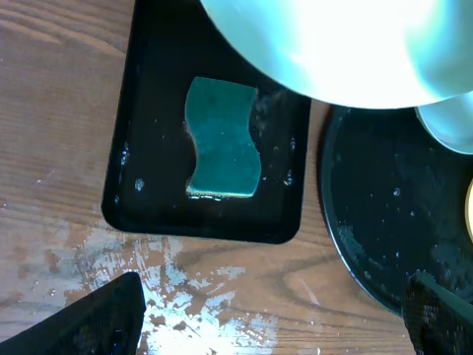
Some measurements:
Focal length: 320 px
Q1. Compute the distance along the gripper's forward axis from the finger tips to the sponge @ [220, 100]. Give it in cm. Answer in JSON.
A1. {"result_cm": 26.0}

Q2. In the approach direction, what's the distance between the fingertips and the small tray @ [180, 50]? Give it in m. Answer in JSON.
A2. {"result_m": 0.293}

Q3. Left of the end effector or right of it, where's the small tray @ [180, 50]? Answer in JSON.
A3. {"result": "left"}

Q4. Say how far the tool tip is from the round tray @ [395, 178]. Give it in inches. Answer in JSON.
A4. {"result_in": 13.5}

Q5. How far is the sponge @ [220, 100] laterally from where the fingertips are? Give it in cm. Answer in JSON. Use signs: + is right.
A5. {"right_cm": -5.6}

